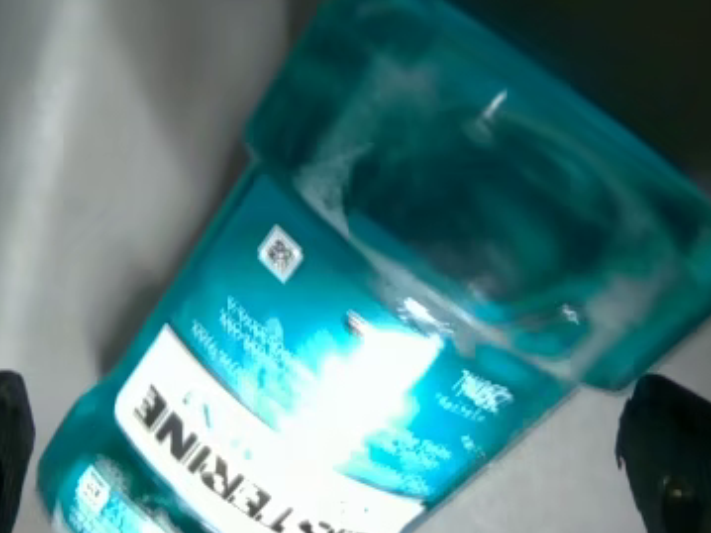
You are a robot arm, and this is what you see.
does the gripper need to shift left to line up with the teal mouthwash bottle at [436, 361]
a: Yes b: No
Answer: b
The teal mouthwash bottle at [436, 361] — how far ahead of the fingertips along the approach axis?
Answer: 1cm
